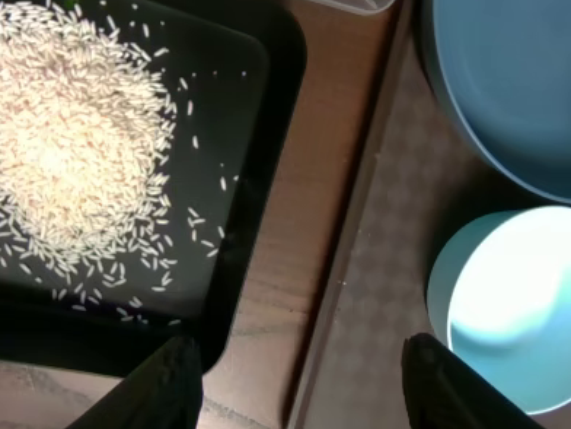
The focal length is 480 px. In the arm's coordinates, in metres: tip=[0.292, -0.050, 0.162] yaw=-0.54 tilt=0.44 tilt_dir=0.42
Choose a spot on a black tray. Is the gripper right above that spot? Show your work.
Black tray: at (230, 37)
Going straight down, the gripper lands at: (214, 222)
Offset right in the picture ~ 0.009 m
Offset up in the picture ~ 0.098 m
Picture right, in the arm's axes = (cos(yaw), sin(yaw)) = (cos(-0.54), sin(-0.54)) = (0.858, -0.514)
Picture up, in the arm's axes = (-sin(yaw), cos(yaw)) = (0.514, 0.858)
Move = offset right * picture right + offset up * picture up = 0.009 * (0.858, -0.514) + 0.098 * (0.514, 0.858) = (0.058, 0.079) m
Goal = tip + move = (0.292, -0.050) + (0.058, 0.079) = (0.350, 0.029) m
Distance to move = sqrt(0.058**2 + 0.079**2) = 0.098 m
Lined up (within 0.02 m)? 0.098 >= 0.02, so no
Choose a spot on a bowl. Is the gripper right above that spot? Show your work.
Bowl: at (529, 273)
Going straight down, the gripper lands at: (214, 222)
Offset right in the picture ~ 0.198 m
Offset up in the picture ~ -0.038 m
Picture right, in the arm's axes = (cos(yaw), sin(yaw)) = (cos(-0.54), sin(-0.54)) = (0.858, -0.514)
Picture up, in the arm's axes = (-sin(yaw), cos(yaw)) = (0.514, 0.858)
Move = offset right * picture right + offset up * picture up = 0.198 * (0.858, -0.514) + (-0.038) * (0.514, 0.858) = (0.150, -0.134) m
Goal = tip + move = (0.292, -0.050) + (0.150, -0.134) = (0.442, -0.184) m
Distance to move = sqrt(0.150**2 + (-0.134)**2) = 0.201 m
Lined up (within 0.02 m)? 0.201 >= 0.02, so no
